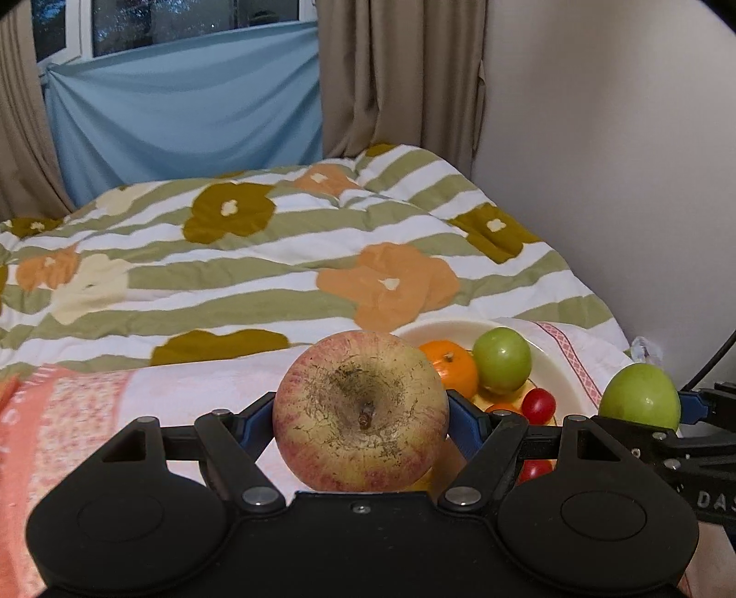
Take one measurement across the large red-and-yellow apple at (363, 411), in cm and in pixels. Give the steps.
Physical size: about 6.4 cm
Opposite edges: (273, 411), (448, 411)
Size in pixels = 448 - 273 = 175 px
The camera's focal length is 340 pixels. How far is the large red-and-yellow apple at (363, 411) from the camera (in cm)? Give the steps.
Depth = focal length * physical size / size in pixels = 340 * 6.4 / 175 = 12.4 cm
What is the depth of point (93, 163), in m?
0.990
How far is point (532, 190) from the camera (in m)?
1.025
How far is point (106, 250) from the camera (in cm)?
71.2
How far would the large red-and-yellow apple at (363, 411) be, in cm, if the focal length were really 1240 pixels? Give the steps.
Depth = focal length * physical size / size in pixels = 1240 * 6.4 / 175 = 45.3 cm
